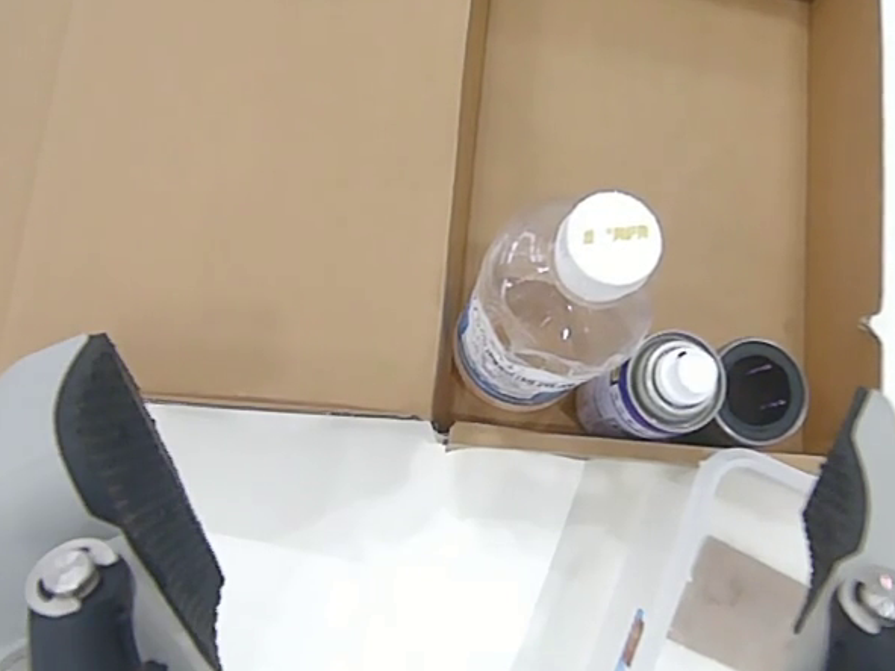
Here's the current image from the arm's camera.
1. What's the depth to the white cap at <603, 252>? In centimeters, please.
Depth: 21.3 centimeters.
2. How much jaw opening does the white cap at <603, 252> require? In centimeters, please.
Around 3.1 centimeters, I'd say.
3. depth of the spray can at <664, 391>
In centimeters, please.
It's about 29.5 centimeters away.
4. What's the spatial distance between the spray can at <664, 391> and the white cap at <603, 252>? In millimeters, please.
Estimated: 100 millimeters.
